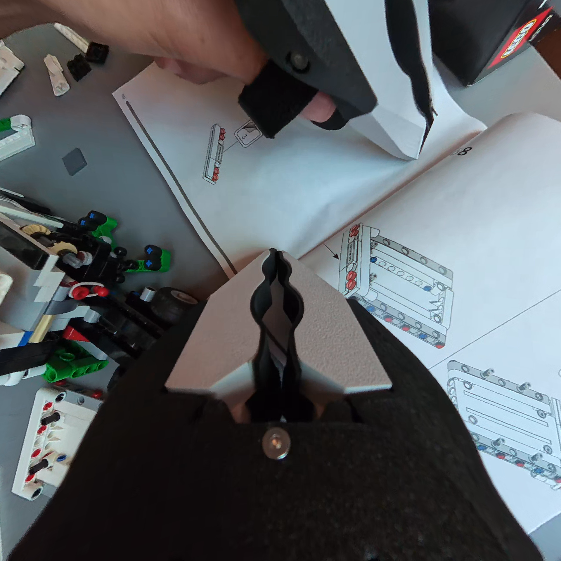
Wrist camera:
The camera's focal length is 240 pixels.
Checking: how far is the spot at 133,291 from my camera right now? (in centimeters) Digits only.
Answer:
17.1
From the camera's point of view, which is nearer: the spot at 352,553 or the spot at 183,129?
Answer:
spot at 352,553
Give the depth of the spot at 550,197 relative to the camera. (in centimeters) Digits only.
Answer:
11.1
